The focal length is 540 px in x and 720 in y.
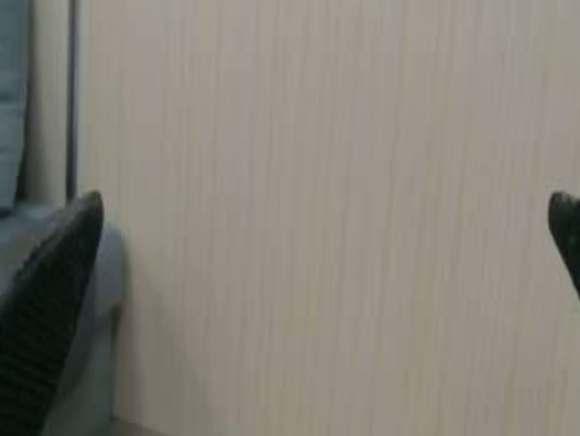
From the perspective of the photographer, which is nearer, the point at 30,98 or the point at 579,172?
the point at 579,172

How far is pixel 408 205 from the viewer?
0.755m

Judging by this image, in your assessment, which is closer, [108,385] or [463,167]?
[463,167]

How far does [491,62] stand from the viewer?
2.258ft

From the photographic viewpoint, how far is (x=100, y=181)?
3.120ft

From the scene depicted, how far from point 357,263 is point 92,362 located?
1.490 feet

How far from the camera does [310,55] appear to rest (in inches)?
30.49

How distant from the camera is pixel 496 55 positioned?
68.5 centimetres

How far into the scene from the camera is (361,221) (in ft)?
2.571

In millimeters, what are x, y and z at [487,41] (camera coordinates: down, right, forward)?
(-170, 251, 687)

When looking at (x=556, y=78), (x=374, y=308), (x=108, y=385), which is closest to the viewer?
(x=556, y=78)

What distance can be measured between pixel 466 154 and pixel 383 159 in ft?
0.363

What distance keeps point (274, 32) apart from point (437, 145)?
265 millimetres

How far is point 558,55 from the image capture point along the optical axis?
660 millimetres

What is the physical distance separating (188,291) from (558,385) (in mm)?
566

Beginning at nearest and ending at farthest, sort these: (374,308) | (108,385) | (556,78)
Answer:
1. (556,78)
2. (374,308)
3. (108,385)

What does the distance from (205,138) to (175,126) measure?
5.6 cm

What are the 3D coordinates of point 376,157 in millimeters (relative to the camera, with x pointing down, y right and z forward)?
(-64, 122, 761)

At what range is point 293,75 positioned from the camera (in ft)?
2.585

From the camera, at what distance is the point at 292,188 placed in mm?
815

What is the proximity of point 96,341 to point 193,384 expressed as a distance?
0.566 ft

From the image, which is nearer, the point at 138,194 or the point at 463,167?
the point at 463,167

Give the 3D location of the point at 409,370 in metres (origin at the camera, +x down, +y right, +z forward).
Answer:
(0.167, 0.174, 0.791)
